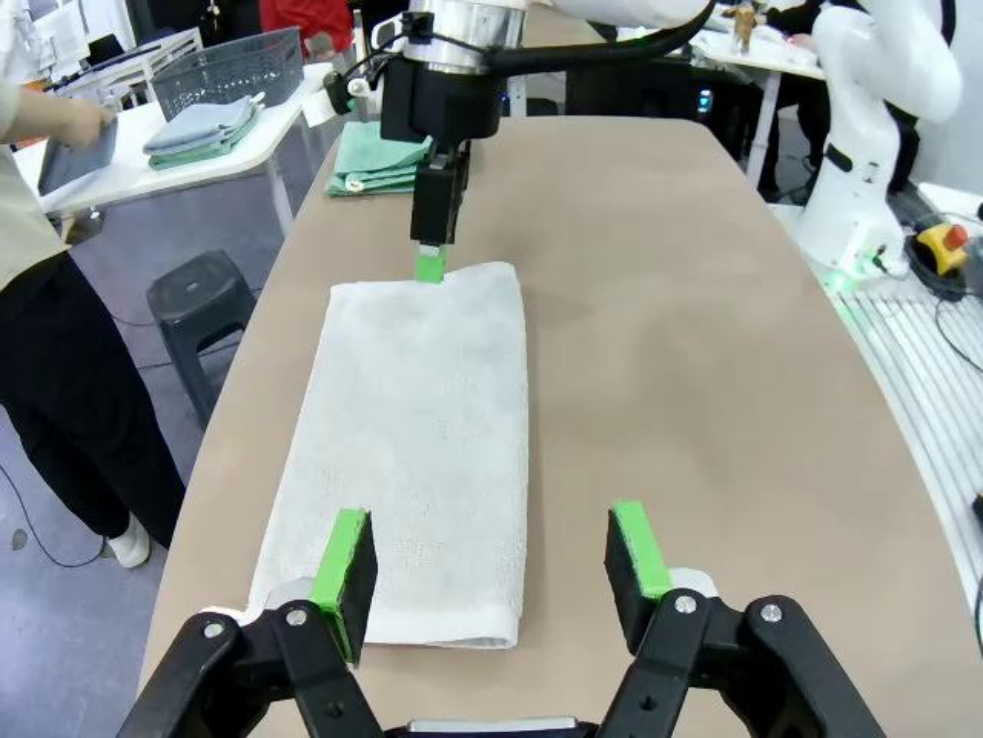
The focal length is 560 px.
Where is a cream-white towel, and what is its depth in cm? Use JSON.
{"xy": [413, 429], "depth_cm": 42.3}
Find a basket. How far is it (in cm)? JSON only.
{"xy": [234, 71], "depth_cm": 90.9}
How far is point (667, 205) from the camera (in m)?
0.631
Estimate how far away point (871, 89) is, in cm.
55.9
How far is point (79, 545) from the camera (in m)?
1.279
